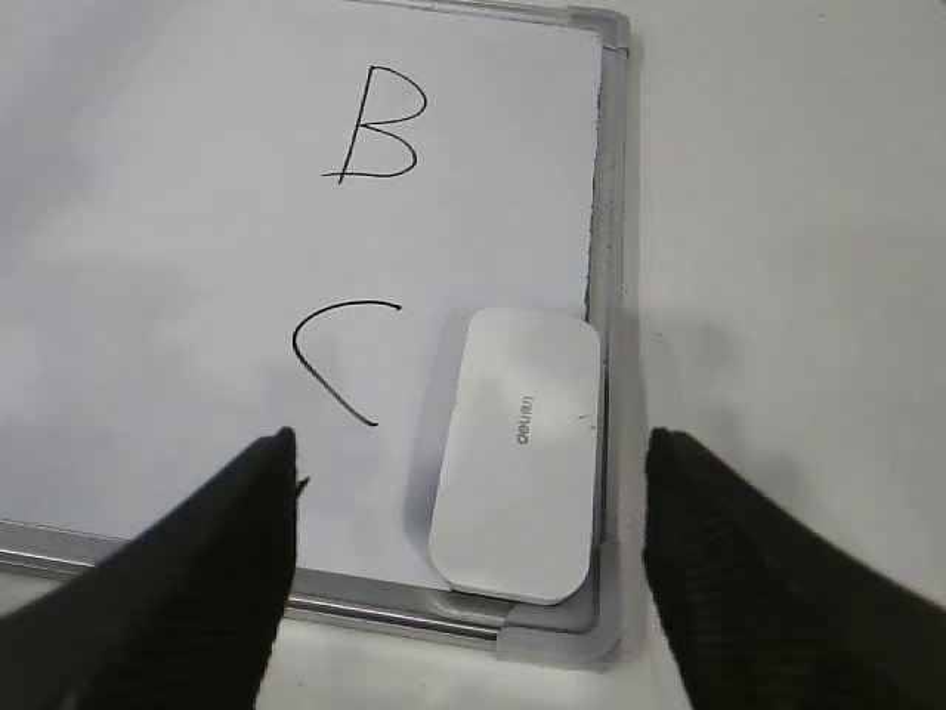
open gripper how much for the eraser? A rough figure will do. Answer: 6 cm
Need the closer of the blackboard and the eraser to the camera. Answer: The eraser
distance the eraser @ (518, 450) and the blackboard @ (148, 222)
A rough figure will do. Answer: 25 cm
